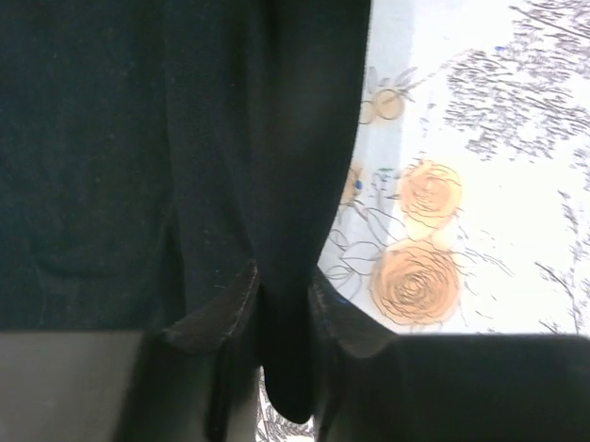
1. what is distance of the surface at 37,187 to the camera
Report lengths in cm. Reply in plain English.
Its depth is about 17.8 centimetres.
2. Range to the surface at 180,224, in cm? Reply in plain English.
It's about 17.0 centimetres away.
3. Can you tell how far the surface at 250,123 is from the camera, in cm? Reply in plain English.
Looks like 15.2 centimetres.
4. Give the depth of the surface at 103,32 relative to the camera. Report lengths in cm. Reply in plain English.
Somewhere near 16.4 centimetres.
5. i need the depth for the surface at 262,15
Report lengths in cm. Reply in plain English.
Maybe 15.0 centimetres.
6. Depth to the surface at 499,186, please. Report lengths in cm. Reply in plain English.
15.8 centimetres, roughly.
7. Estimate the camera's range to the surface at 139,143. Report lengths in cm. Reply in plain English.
The surface at 139,143 sits about 17.0 centimetres away.
